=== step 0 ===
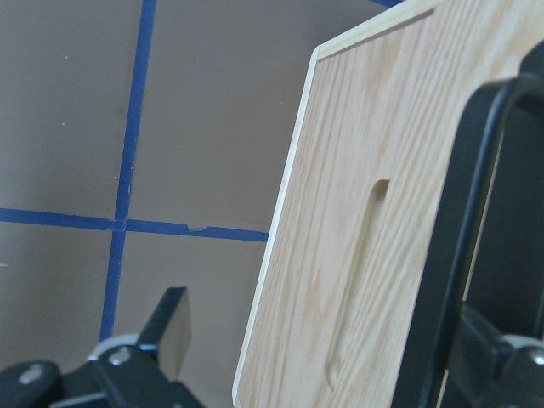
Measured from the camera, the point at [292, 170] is 34 cm away.
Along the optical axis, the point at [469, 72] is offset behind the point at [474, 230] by 6 cm.
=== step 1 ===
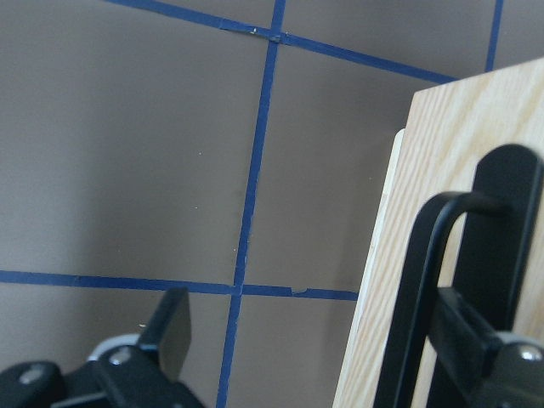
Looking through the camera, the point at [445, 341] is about 13 cm away.
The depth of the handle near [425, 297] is 14 cm.
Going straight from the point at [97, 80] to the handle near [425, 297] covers 31 cm.
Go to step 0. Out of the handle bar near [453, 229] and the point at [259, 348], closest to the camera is the handle bar near [453, 229].
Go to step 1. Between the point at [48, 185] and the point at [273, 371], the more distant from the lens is the point at [273, 371].
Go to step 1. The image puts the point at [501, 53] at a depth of 43 cm.
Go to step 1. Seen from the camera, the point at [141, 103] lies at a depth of 34 cm.
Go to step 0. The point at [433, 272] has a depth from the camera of 13 cm.
